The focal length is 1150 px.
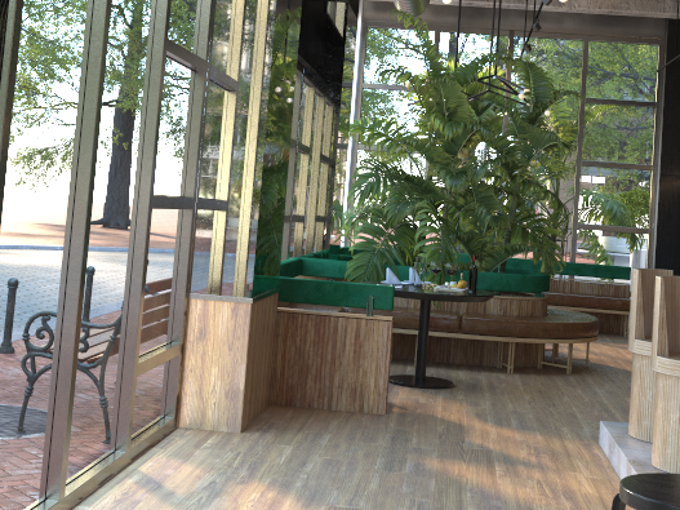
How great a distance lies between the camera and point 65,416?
4.90 m

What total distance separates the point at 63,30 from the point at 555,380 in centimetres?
654

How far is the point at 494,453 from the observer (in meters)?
6.80

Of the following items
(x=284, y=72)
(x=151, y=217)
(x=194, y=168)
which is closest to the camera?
(x=151, y=217)

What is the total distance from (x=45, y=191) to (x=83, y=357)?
0.98m

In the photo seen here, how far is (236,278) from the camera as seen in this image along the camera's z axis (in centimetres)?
684

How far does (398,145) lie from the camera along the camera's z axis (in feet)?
38.3

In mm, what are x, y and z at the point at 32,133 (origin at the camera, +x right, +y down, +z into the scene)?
(-1154, -458, 4313)

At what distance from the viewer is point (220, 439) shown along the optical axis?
262 inches

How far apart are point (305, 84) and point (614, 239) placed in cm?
569

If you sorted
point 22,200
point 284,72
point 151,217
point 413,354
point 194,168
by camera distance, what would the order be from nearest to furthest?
point 22,200, point 151,217, point 194,168, point 284,72, point 413,354

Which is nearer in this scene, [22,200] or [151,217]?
[22,200]

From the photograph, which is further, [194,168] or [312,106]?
[312,106]

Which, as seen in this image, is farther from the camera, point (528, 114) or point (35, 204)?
point (528, 114)

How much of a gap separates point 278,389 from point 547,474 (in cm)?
216

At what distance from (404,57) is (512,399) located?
7121mm

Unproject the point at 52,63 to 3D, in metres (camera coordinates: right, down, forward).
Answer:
(-1.12, -0.74, 4.43)

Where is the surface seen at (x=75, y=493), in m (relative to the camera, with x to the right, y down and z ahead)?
(-1.13, 1.01, 5.12)

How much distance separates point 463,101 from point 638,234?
4.62 m

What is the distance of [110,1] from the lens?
4.86m

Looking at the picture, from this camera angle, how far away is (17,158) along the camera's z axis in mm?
4195

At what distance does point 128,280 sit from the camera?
580cm

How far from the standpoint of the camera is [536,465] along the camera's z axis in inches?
259
